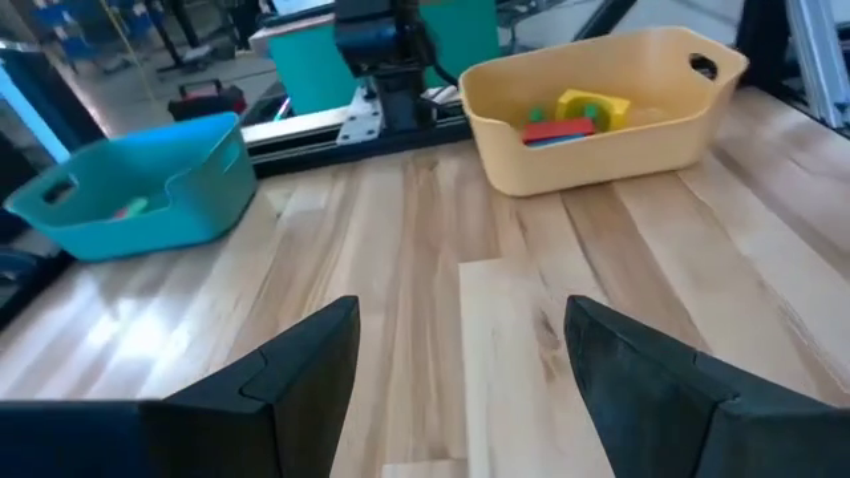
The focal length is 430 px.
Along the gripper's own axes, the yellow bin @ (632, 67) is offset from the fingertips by one hundred eighty-six millimetres to the right, seventy-four millimetres up and three hundred forty-nine millimetres forward.
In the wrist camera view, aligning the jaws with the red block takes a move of one hundred millimetres to the right and eighteen millimetres up.
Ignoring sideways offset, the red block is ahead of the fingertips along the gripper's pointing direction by three hundred three millimetres.
